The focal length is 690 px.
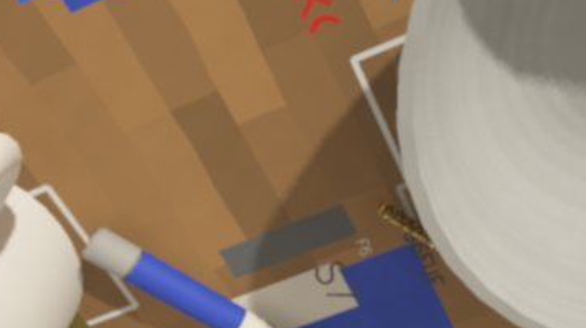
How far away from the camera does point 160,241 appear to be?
198 mm

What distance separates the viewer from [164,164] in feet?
0.613

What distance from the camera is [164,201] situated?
7.56 inches

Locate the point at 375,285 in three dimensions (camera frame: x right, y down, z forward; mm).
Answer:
(24, 36, 200)

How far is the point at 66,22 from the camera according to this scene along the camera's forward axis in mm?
171

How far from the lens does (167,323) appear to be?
0.693ft

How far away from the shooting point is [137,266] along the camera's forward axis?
192mm

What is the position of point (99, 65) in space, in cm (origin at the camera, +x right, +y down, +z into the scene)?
(-4.6, -2.4, 17.6)

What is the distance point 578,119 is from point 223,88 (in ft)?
0.294

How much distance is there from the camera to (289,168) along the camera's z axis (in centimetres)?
18.5

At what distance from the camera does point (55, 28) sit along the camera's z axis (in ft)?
0.565
